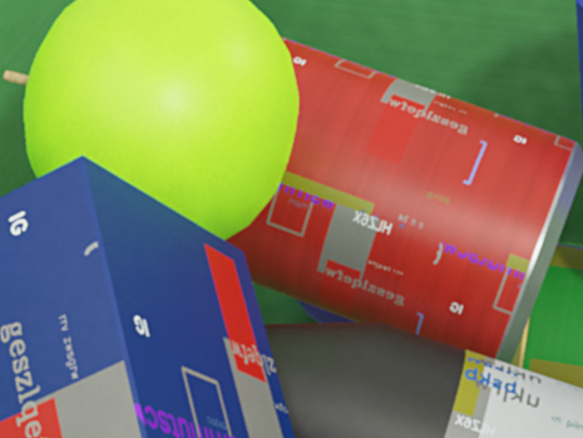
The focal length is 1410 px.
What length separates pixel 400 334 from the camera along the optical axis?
35.6 centimetres

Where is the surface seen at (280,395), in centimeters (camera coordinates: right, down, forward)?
(-0.3, 4.2, 33.6)

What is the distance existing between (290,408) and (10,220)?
0.085 meters

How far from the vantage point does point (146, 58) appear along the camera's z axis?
323 mm

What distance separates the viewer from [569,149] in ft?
1.334

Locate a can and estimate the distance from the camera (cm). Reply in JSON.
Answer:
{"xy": [411, 208], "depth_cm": 39.4}

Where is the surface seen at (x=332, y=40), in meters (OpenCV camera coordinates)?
(0.016, -0.071, 0.563)

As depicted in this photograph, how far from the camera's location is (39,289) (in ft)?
0.948

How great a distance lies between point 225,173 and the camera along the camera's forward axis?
13.03 inches

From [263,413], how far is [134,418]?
0.193 feet

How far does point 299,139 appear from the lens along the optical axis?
1.316 feet

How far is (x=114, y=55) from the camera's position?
0.324m

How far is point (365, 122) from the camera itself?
0.403 meters

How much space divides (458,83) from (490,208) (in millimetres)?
174
